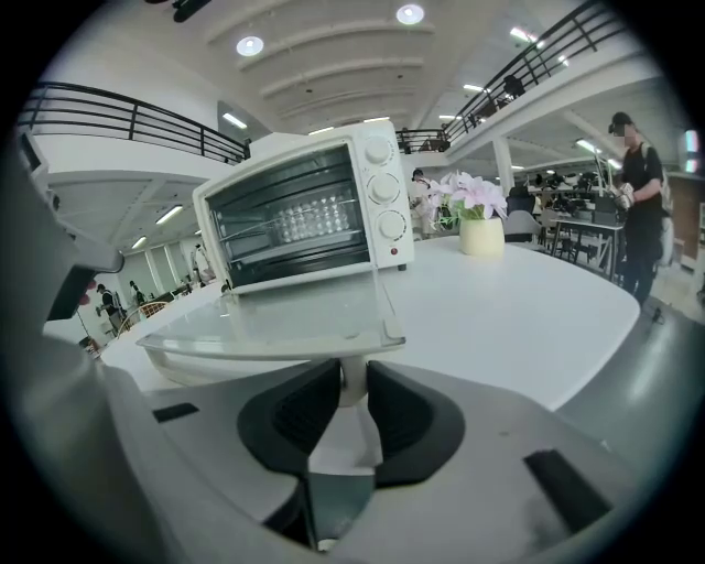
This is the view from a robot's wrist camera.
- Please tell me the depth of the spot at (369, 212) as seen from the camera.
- about 0.265 meters
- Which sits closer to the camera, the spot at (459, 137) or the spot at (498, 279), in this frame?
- the spot at (498, 279)
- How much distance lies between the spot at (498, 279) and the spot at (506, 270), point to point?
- about 0.046 meters
